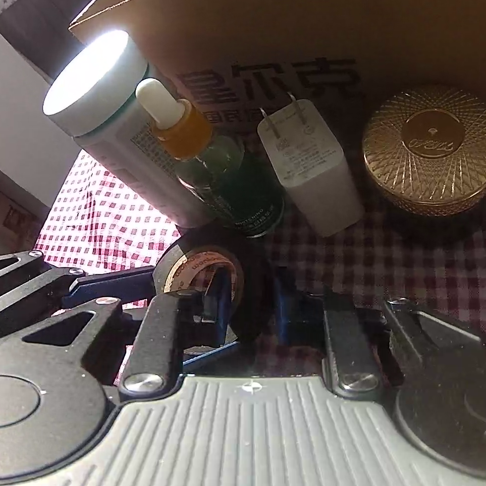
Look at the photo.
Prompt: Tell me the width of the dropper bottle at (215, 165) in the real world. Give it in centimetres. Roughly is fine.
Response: Approximately 3 centimetres.

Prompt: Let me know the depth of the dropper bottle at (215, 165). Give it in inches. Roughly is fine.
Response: Somewhere near 6 inches.

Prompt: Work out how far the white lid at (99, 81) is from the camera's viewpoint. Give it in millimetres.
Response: Approximately 127 millimetres.

